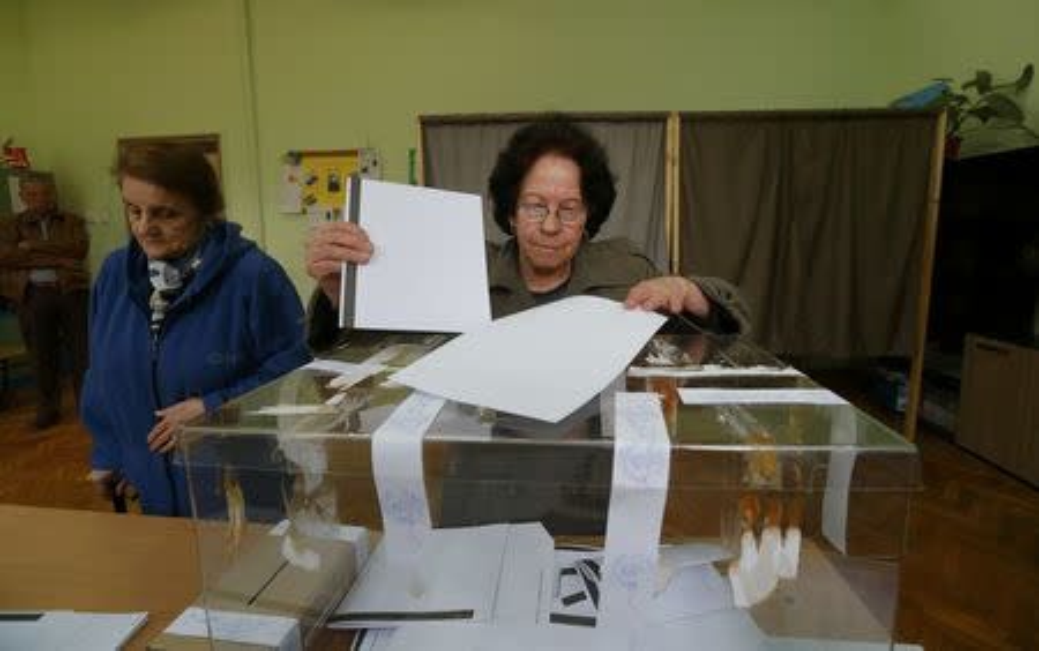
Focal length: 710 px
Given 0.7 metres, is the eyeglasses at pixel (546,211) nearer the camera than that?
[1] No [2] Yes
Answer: [1]
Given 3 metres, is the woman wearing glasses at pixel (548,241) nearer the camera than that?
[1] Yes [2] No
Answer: [1]
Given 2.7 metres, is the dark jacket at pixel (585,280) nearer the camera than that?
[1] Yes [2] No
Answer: [1]
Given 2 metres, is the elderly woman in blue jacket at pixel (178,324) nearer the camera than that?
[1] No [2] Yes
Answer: [2]
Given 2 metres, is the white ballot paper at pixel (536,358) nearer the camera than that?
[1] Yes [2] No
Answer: [1]
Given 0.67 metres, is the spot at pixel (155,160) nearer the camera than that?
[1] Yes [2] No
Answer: [2]
